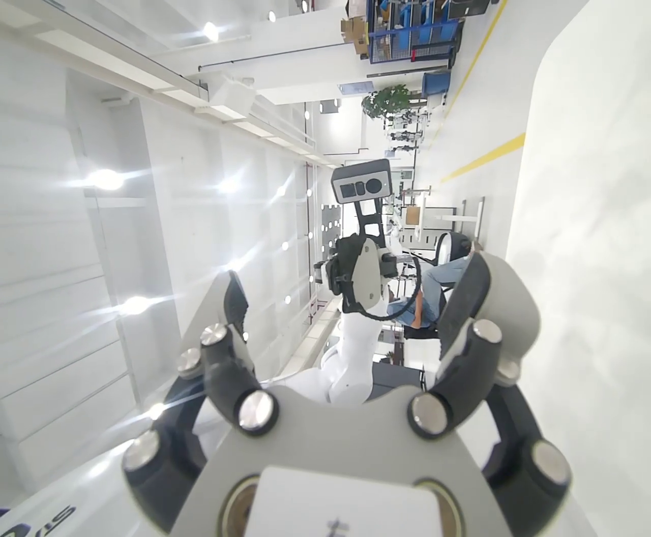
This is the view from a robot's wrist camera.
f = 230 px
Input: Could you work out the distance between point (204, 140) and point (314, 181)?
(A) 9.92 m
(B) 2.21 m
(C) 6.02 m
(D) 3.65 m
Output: D
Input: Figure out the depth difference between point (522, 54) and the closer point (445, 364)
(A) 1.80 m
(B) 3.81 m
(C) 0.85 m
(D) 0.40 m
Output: A
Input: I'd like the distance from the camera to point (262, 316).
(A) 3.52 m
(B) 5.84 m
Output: B
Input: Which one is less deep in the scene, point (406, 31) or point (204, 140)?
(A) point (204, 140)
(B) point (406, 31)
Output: B
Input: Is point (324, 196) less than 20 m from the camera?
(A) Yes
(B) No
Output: A
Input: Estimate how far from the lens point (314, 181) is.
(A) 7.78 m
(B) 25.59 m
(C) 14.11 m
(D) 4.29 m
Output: A
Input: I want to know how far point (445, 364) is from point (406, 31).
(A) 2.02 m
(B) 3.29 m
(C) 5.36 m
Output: C
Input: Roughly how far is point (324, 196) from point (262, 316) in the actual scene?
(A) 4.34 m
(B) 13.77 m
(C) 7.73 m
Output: A
